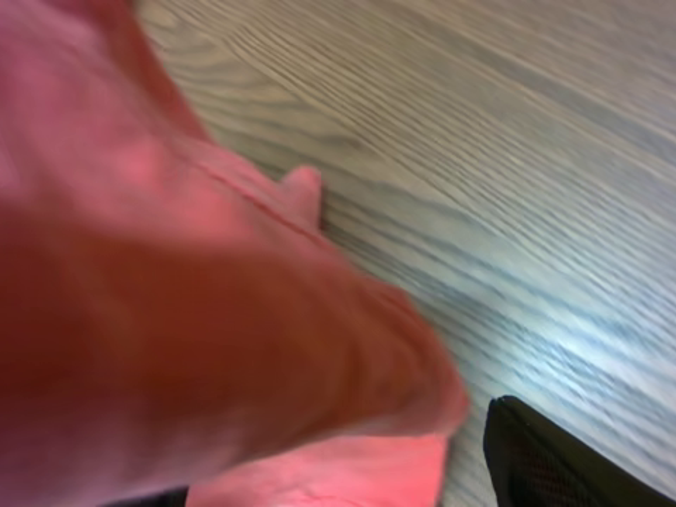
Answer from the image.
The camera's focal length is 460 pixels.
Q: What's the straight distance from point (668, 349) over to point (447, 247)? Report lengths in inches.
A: approx. 4.6 in
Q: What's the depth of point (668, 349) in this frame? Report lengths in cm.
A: approx. 21.7 cm
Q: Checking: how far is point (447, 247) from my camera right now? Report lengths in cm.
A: approx. 25.6 cm
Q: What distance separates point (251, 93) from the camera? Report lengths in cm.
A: approx. 31.3 cm
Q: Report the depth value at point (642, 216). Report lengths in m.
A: approx. 0.233 m
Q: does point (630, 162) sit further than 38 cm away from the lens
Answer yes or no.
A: no
